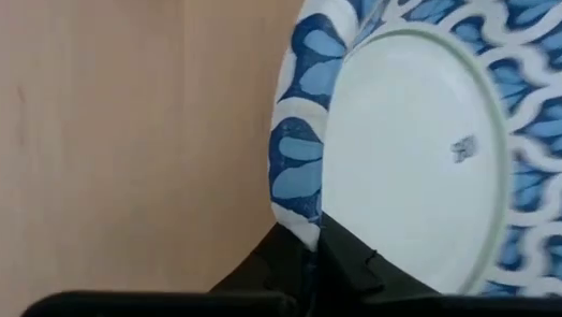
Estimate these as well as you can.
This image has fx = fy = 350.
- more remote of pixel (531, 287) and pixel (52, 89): Pixel (531, 287).
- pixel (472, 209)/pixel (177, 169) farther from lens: Pixel (472, 209).
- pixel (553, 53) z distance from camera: 167 mm.
